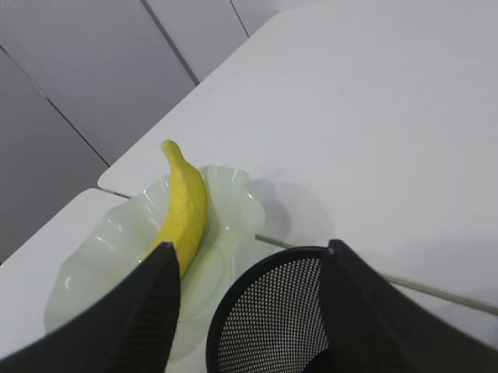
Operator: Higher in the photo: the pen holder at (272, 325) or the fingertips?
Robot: The fingertips.
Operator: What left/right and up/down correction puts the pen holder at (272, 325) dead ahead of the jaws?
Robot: 1.5 cm right / 9.1 cm down.
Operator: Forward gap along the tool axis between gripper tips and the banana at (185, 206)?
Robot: 23.7 cm.
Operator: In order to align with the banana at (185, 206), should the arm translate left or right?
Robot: Left.
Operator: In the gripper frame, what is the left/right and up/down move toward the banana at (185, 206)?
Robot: 5.7 cm left / 11.8 cm down.
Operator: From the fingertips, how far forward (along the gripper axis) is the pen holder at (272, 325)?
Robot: 5.6 cm.
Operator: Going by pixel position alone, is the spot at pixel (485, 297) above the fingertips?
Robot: No.
